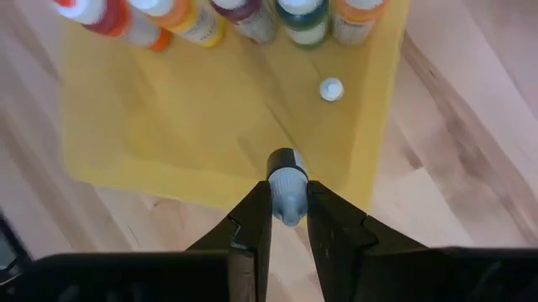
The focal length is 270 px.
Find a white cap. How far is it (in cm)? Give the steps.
Pixel: (331, 87)
Edges: (323, 97), (340, 81)
Size in the image = √((340 − 323)² + (97 − 81)²) = 23 px
Real size ≈ 1.7 cm
Distance = focal length × real size / size in the image = 270 × 1.7 / 23 = 20.0 cm
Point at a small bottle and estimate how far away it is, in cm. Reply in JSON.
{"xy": [303, 13], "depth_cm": 16.3}
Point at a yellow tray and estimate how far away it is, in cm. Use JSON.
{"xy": [181, 113], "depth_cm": 27.5}
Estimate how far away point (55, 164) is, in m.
0.317
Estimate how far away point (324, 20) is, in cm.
18.1
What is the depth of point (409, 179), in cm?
24.0
